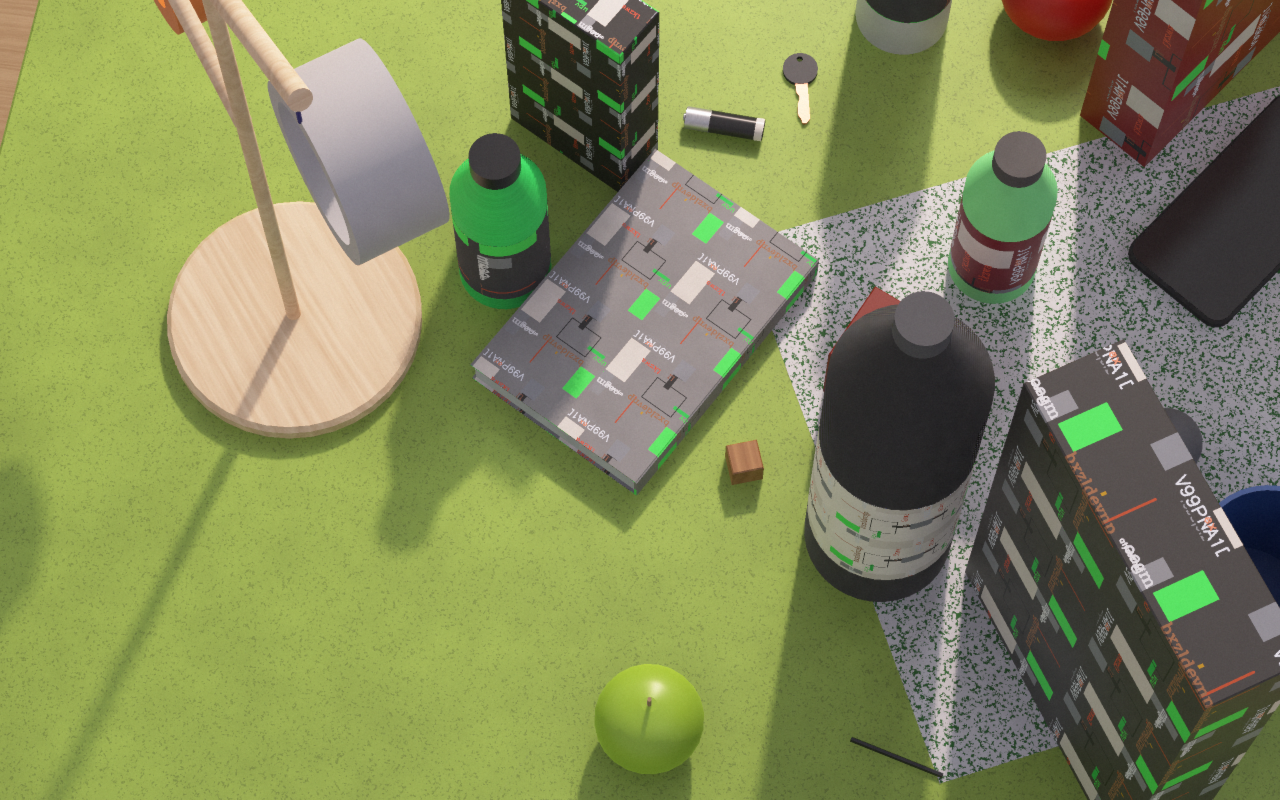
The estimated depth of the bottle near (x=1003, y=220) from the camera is 1.71 m.
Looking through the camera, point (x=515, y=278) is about 1.77 m away.
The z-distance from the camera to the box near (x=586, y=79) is 1.73 m.
